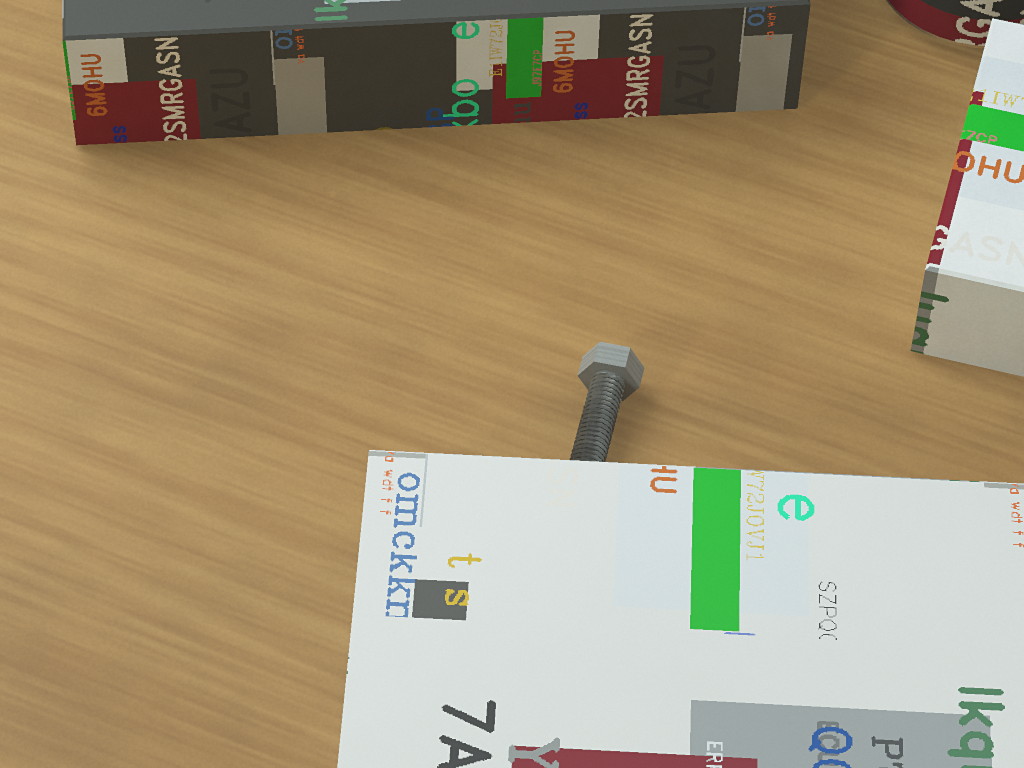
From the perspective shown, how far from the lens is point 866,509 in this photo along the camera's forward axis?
2.250 ft

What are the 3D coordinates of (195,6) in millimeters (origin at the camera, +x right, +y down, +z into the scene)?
(-74, -89, 762)

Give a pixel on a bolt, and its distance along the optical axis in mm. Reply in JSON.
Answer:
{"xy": [604, 397], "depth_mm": 728}

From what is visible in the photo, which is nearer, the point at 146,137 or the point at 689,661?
the point at 689,661

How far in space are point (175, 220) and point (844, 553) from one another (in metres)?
0.191

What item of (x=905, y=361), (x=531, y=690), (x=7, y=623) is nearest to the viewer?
(x=531, y=690)

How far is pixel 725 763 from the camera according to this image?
64.6cm

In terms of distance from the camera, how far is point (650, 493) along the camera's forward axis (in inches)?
27.06

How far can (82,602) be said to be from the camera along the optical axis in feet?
2.305

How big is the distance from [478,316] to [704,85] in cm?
8.5

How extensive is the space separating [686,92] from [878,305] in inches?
2.92

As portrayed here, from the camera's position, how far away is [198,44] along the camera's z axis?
29.92 inches

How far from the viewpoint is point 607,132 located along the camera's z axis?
2.592 feet

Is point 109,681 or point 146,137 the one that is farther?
point 146,137

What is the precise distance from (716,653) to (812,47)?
205mm

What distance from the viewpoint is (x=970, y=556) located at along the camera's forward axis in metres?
0.679

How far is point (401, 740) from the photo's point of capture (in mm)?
649

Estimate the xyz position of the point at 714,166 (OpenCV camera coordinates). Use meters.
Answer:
(0.049, -0.053, 0.784)
